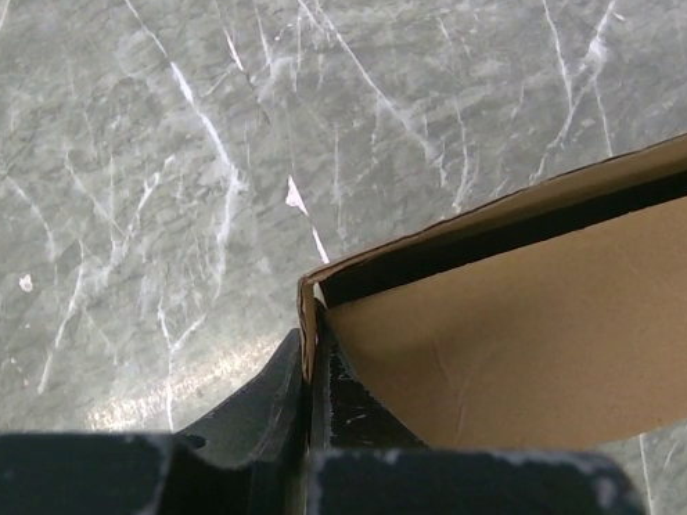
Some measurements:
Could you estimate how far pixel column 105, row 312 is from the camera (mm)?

about 334 millimetres

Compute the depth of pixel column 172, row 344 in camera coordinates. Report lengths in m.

about 0.332 metres

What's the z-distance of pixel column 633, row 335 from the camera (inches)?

about 6.3 inches

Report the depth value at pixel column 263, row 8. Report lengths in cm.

about 37.6 centimetres

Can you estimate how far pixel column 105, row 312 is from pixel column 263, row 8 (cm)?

about 22.9 centimetres

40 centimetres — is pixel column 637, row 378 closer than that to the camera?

yes

